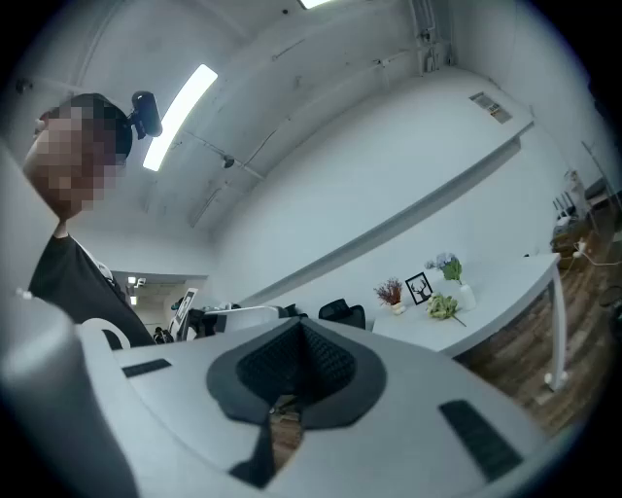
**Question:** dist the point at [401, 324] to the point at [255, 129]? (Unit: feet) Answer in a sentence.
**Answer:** It's about 8.3 feet.

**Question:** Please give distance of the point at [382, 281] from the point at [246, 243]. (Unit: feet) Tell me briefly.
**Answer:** Straight line: 6.2 feet.

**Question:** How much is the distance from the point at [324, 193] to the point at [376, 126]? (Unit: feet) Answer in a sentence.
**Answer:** That's roughly 3.4 feet.

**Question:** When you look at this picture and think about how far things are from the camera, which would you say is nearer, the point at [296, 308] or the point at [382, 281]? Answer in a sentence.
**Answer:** The point at [382, 281] is nearer.

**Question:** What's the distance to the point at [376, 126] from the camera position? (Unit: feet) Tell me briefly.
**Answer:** Approximately 4.3 feet.

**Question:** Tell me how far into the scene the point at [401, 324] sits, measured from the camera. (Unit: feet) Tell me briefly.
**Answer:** 2.4 feet from the camera.

